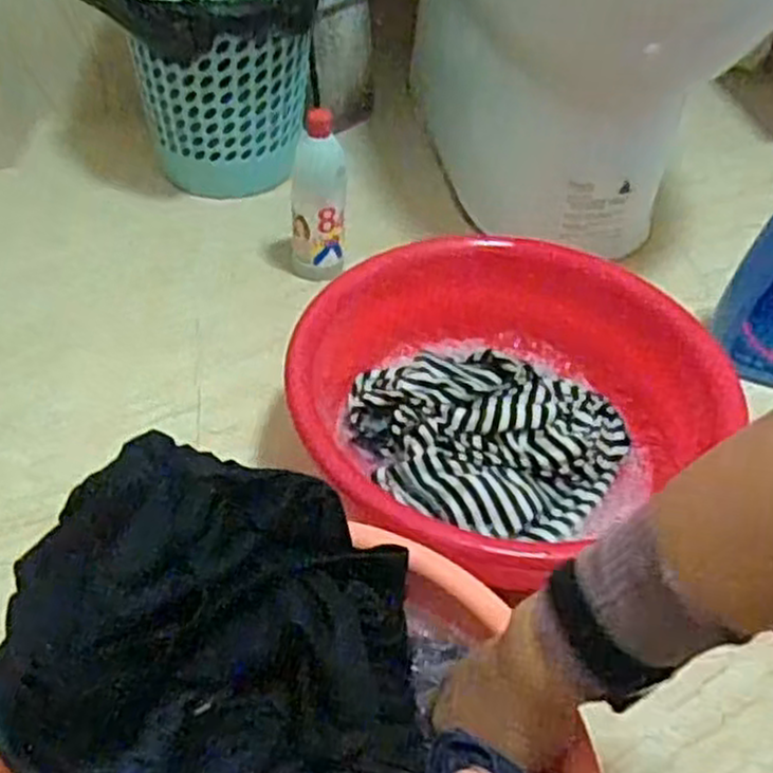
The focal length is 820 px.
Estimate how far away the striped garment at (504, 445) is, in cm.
75.9
